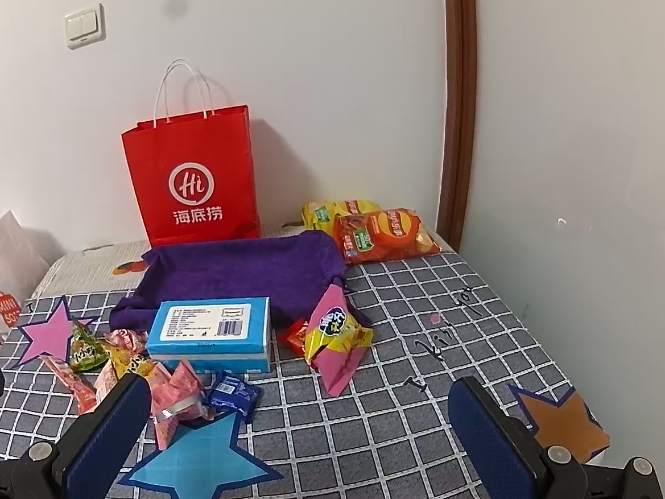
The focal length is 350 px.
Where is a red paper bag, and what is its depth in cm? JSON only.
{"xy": [190, 165], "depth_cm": 58.0}
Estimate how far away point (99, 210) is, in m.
0.711
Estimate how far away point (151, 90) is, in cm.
59.4
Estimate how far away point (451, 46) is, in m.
0.609
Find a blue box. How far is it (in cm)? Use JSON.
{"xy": [224, 332], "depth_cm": 41.8}
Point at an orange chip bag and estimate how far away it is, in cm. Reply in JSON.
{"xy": [379, 235], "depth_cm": 63.2}
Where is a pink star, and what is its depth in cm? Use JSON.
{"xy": [51, 335], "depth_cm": 49.5}
